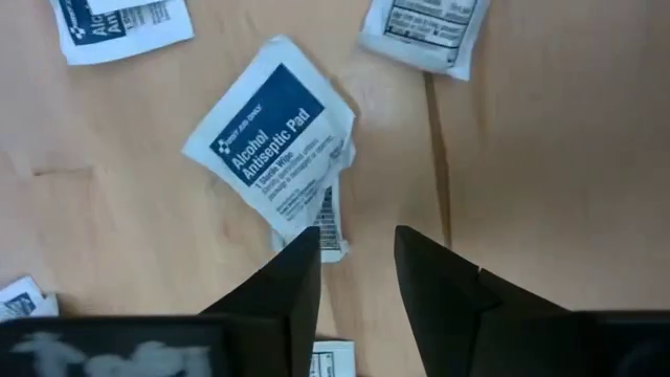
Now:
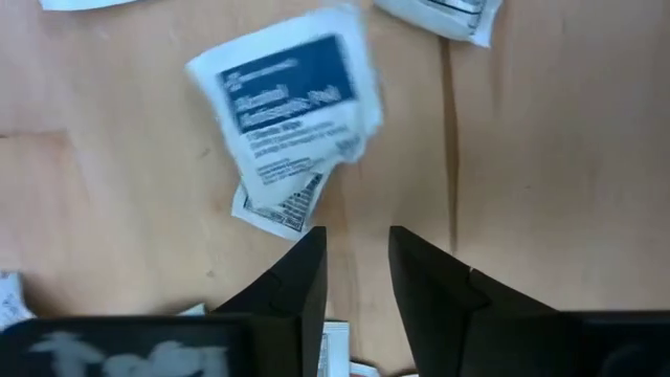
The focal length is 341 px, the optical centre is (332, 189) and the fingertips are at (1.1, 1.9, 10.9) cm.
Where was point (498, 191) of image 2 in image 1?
[490, 204]
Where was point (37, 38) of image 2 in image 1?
[65, 88]
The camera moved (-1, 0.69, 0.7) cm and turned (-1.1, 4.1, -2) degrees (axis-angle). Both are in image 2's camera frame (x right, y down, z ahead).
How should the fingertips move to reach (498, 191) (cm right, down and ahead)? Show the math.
In image 1: (490, 204)
Lens distortion: small
With the camera's turn undone = (490, 204) rotated by (1.1, -4.1, 2) degrees = (461, 202)
Parallax in x = 461 - 498 = -37 px
Pixels from centre = 461 - 332 = 129 px
Depth = (focal length * move right - pixels from centre * move ahead) / parallax = (341 * (-1) - 129 * 0.7) / (-37) = (-341 - 90.3) / (-37) = -431.3 / (-37) = 11.7 cm
Right of the camera = (x - centre x) * depth / focal length = (498 - 332) * 11.7 / 341 = 5.7 cm
Down from the camera = (y - centre y) * depth / focal length = (191 - 189) * 11.7 / 341 = 0.1 cm
From the fingertips = (right, down, depth) - fingertips = (5.7, 0.1, 11.7) - (1.1, 1.9, 10.9) = (4.6, -1.8, 0.8) cm
Between the fingers? maybe
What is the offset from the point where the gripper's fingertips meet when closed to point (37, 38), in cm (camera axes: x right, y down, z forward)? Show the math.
In image 1: (65, 88)
Lens distortion: small
With the camera's turn undone = (65, 88) rotated by (1.1, -4.1, 2) degrees = (25, 64)
Parallax in y = 64 - 38 = 26 px
Pixels from centre = 64 - 189 = -125 px
Depth = (focal length * move down - pixels from centre * move ahead) / parallax = (341 * 0.69 - (-125) * 0.7) / 26 = (235.29 - (-87.5)) / 26 = 322.79 / 26 = 12.4 cm
Right of the camera ~ -10.9 cm
Down from the camera ~ -5.6 cm
From the fingertips = (right, down, depth) - fingertips = (-10.9, -5.6, 12.4) - (1.1, 1.9, 10.9) = (-12.0, -7.5, 1.5) cm
Between the fingers? no
